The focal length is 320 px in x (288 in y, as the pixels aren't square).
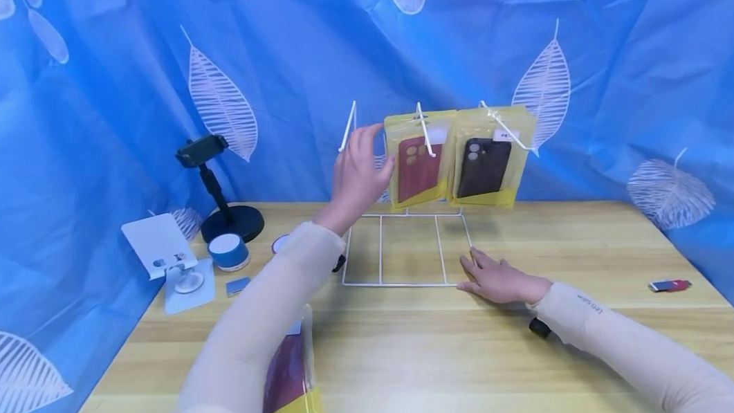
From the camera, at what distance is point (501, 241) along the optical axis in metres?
0.65

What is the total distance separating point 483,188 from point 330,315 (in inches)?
14.68

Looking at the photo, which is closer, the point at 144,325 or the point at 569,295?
the point at 569,295

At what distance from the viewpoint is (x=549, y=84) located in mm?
591

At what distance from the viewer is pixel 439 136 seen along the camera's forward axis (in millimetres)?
524

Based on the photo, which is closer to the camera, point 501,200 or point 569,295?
point 569,295

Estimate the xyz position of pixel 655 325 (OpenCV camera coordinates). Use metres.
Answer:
(0.461, 0.210, 0.474)

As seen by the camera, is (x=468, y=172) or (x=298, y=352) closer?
(x=298, y=352)

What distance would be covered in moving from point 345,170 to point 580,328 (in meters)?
0.39

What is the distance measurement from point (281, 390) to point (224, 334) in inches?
7.12

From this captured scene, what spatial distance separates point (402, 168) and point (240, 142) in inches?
14.26

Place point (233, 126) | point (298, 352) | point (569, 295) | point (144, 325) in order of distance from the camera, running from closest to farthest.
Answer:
1. point (569, 295)
2. point (298, 352)
3. point (144, 325)
4. point (233, 126)

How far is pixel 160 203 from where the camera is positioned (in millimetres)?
624

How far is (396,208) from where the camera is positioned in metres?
0.62

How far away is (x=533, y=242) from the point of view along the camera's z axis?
0.65 meters

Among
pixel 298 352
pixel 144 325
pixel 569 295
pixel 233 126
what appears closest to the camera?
pixel 569 295

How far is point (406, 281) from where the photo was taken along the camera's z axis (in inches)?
23.09

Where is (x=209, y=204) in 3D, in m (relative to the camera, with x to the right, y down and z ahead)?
(-0.374, -0.006, 0.797)

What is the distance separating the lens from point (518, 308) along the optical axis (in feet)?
1.71

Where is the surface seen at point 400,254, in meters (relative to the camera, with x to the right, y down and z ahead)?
(0.067, 0.108, 0.642)

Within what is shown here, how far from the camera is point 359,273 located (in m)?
0.61

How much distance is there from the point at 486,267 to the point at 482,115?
0.29 meters

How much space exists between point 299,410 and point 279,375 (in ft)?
0.20
